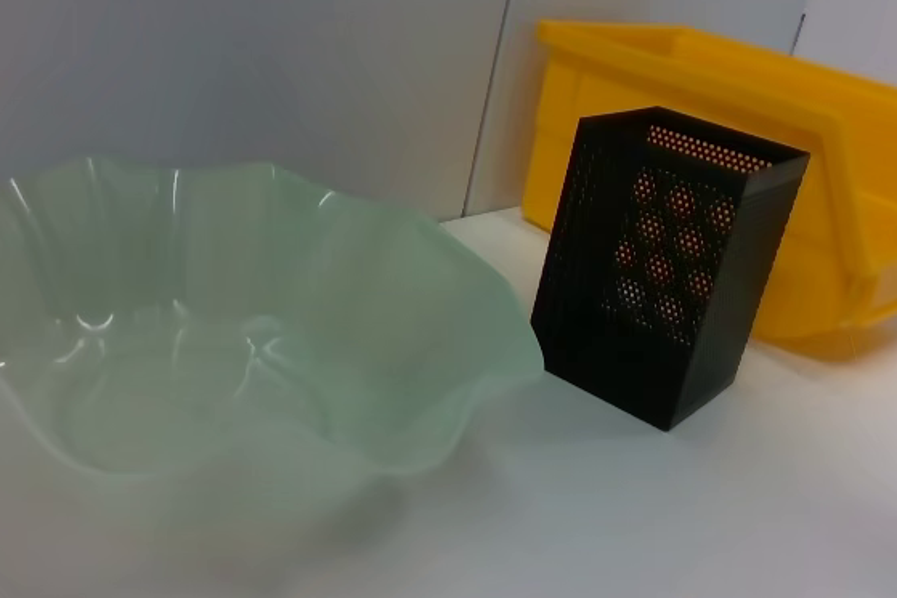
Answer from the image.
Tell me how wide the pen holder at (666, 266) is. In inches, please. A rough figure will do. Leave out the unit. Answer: 4
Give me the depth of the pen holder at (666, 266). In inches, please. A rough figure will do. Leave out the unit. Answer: 15
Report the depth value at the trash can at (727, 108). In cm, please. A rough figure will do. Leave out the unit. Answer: 48
